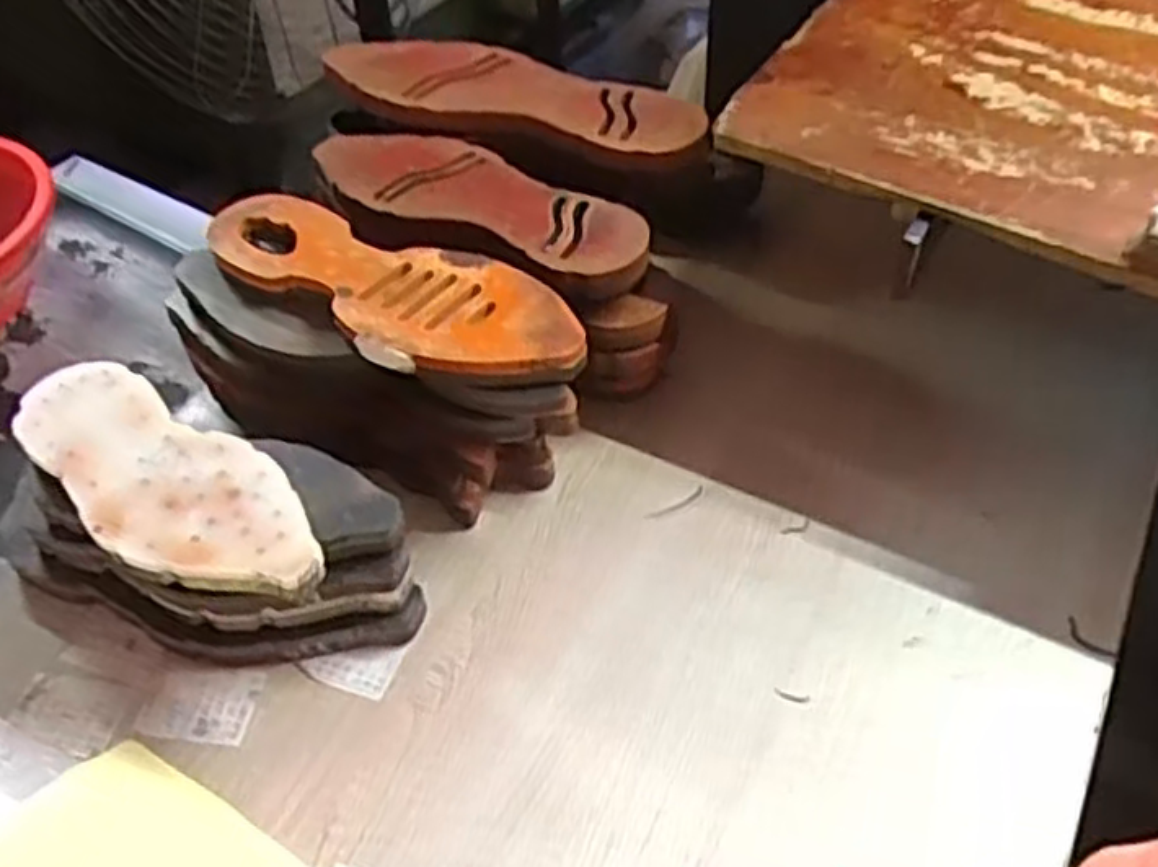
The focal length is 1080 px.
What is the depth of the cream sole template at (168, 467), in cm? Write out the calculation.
Endpoints: (19, 400), (317, 584)
True size ~ 20.6 cm
Size in pixels = sqrt((317 - 19)**2 + (584 - 400)**2) = 350 px
Distance = focal length * true size / size in pixels = 1080 * 20.6 / 350 = 63.6 cm
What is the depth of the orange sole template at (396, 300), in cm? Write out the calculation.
Endpoints: (206, 238), (588, 358)
True size ~ 26.5 cm
Size in pixels = sqrt((588 - 206)**2 + (358 - 238)**2) = 400 px
Distance = focal length * true size / size in pixels = 1080 * 26.5 / 400 = 71.5 cm
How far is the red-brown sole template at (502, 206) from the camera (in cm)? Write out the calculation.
Endpoints: (311, 155), (650, 249)
True size ~ 25.5 cm
Size in pixels = sqrt((650 - 311)**2 + (249 - 155)**2) = 352 px
Distance = focal length * true size / size in pixels = 1080 * 25.5 / 352 = 78.2 cm
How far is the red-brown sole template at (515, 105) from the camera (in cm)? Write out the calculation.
Endpoints: (322, 59), (706, 137)
True size ~ 31.0 cm
Size in pixels = sqrt((706 - 322)**2 + (137 - 59)**2) = 392 px
Distance = focal length * true size / size in pixels = 1080 * 31.0 / 392 = 85.4 cm
